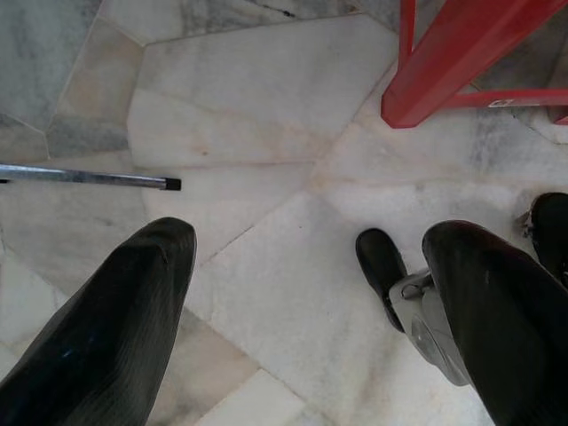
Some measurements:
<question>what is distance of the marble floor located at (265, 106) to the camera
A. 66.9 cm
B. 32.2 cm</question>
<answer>A. 66.9 cm</answer>
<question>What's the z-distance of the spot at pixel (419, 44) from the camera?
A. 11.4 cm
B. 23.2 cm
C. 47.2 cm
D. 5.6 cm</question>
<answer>C. 47.2 cm</answer>
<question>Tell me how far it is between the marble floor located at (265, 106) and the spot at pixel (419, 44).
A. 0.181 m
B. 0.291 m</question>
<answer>B. 0.291 m</answer>
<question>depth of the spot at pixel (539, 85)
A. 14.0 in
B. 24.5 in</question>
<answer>B. 24.5 in</answer>
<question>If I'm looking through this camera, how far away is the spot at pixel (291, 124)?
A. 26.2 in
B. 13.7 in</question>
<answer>A. 26.2 in</answer>
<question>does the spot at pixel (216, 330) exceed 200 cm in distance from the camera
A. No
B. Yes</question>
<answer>A. No</answer>
